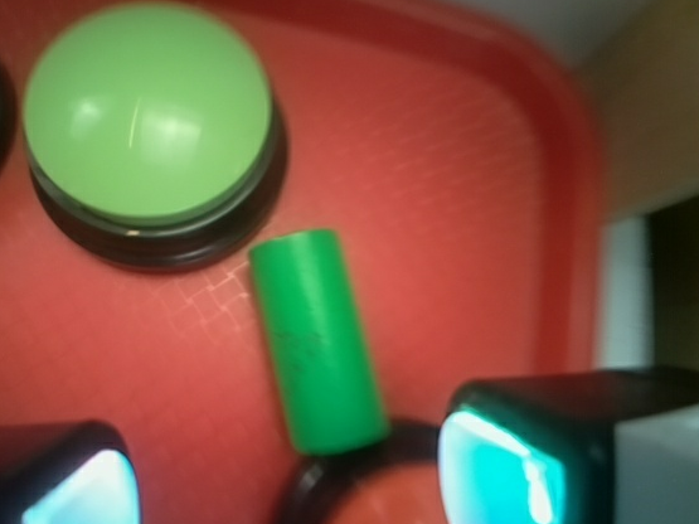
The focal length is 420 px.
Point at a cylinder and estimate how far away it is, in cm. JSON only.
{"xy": [318, 341], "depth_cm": 11.5}
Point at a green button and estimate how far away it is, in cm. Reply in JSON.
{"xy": [147, 116], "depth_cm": 11.3}
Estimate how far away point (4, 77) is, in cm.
13.8
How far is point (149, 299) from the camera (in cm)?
14.0
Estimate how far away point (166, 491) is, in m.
0.131
